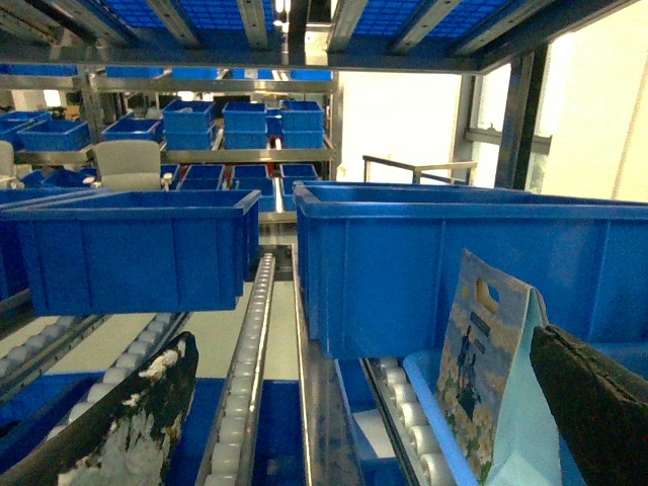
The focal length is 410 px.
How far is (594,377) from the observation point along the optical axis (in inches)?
3.12

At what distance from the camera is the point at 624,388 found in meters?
0.07

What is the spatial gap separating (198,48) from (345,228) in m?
0.69

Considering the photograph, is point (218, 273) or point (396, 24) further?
point (396, 24)

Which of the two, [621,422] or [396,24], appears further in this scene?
[396,24]

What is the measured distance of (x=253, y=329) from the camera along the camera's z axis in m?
0.60

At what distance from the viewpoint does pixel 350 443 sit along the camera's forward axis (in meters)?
0.32

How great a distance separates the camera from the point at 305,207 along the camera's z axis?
40.2 centimetres

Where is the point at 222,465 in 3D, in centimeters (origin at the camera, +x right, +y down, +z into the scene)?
(-9.1, 17.6, 33.3)

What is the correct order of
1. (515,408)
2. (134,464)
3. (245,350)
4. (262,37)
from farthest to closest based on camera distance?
(262,37)
(245,350)
(515,408)
(134,464)

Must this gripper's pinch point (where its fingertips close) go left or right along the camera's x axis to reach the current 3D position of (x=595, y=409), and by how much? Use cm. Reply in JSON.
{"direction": "right", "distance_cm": 4.3}

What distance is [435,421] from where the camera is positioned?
321 millimetres

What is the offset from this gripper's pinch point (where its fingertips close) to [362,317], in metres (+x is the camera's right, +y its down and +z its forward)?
(0.023, 0.047, 0.333)

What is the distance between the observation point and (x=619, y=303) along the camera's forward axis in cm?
47.0

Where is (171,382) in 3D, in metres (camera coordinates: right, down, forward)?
(-0.033, 0.027, 0.084)

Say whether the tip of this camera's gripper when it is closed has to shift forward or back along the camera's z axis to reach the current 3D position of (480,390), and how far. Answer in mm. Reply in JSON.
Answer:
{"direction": "forward", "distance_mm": 203}

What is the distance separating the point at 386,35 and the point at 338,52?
108 millimetres

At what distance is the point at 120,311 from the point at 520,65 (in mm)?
908

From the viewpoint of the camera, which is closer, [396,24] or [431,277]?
[431,277]

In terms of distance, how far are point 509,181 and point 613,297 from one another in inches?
20.08

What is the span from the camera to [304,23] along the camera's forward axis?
31.60 inches

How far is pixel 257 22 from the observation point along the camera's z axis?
0.75 meters

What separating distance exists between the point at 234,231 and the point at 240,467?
384 millimetres

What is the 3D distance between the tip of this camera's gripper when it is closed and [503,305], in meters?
0.22

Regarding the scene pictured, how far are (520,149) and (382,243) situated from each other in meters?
0.64

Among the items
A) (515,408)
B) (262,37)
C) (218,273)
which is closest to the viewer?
(515,408)

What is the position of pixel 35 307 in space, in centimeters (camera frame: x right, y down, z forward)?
(-45.8, 8.5, 62.4)
